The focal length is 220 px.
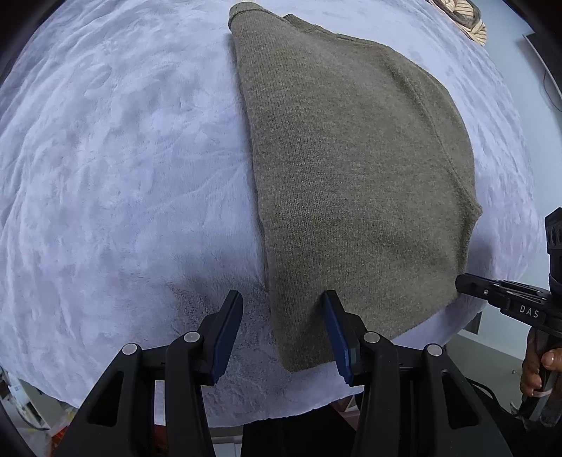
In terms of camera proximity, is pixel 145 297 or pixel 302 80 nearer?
pixel 302 80

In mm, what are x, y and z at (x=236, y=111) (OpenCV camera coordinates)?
(-36, -102, 150)

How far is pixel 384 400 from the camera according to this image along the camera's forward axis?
44 mm

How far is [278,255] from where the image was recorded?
0.121 meters

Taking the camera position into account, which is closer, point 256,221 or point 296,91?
point 296,91

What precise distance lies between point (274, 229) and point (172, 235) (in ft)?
0.251

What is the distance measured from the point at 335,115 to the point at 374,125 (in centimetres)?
3.2

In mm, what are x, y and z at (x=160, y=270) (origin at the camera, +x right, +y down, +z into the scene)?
(-86, 22, 138)

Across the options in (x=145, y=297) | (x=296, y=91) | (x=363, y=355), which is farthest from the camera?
(x=145, y=297)

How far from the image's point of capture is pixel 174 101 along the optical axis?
14.2 centimetres

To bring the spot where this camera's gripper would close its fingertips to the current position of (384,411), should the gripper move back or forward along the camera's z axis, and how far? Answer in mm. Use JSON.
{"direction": "back", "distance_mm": 90}

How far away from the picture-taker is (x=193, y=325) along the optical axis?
14.2 centimetres

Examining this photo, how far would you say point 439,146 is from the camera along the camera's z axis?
0.145 m

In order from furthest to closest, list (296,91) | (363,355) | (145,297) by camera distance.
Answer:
1. (145,297)
2. (296,91)
3. (363,355)

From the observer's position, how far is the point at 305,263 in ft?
0.400

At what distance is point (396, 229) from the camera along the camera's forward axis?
135 mm

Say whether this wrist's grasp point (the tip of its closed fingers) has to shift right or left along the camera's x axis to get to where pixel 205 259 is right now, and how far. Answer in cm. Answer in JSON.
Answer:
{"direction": "left", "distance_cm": 5.3}

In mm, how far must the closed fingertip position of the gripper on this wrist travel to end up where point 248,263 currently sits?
36

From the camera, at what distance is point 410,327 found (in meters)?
0.150

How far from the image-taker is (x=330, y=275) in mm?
125

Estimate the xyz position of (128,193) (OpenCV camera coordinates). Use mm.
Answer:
(-116, -35, 133)

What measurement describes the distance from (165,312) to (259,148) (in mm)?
130

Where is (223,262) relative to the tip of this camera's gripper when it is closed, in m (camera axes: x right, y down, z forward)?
(-0.041, -0.019, 0.018)

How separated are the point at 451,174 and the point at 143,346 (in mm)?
300

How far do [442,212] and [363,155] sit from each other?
0.094 metres

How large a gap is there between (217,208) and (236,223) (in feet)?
0.057

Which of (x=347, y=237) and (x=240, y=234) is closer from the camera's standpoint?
(x=347, y=237)
